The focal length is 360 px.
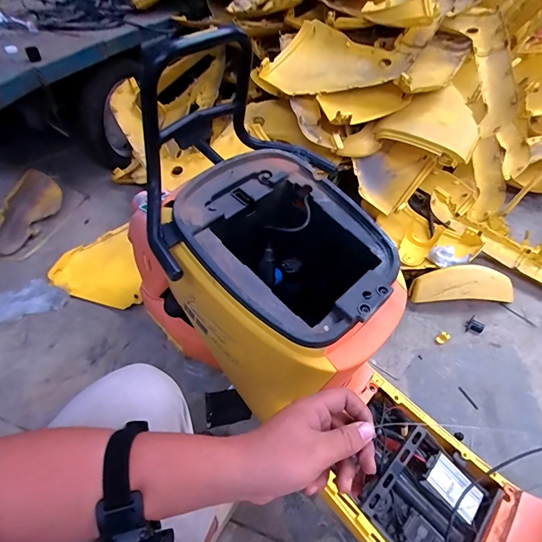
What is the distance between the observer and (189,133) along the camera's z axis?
0.531 metres

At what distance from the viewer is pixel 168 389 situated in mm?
428

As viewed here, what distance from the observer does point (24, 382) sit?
941 millimetres

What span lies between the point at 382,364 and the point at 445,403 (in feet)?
0.567

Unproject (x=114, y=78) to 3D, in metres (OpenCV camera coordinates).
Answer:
(-0.684, -0.838, 1.573)

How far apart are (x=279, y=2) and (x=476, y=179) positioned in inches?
41.98

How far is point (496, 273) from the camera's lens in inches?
41.97

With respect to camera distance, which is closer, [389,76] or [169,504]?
[169,504]

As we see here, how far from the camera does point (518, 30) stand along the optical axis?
5.671 ft

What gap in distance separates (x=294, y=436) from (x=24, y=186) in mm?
1498

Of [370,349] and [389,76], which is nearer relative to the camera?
[370,349]

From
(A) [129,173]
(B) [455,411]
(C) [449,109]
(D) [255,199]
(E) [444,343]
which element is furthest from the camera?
(A) [129,173]

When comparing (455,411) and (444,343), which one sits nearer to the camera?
(455,411)

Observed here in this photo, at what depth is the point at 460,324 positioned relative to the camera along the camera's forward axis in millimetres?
1066

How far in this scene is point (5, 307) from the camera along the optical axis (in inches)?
41.69

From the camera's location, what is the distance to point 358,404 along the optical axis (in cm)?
33.9

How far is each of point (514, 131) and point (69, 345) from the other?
1809mm

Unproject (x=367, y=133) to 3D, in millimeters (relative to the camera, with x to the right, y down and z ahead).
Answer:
(340, -486, 1276)

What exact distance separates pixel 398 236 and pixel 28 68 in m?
1.284

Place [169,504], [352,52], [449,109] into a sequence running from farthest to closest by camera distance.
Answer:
[352,52]
[449,109]
[169,504]

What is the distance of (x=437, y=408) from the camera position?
90.2cm

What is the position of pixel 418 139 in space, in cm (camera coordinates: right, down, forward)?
(49.0, -43.6, 119.7)

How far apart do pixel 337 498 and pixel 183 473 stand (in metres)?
0.437
